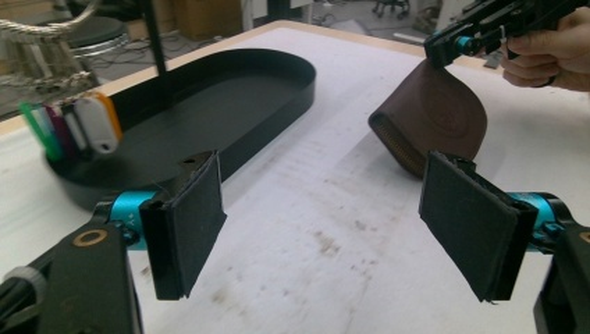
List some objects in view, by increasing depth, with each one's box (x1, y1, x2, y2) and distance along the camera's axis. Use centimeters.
- black oval tray: [47, 49, 316, 210], 35.4 cm
- black stool: [67, 17, 129, 58], 91.0 cm

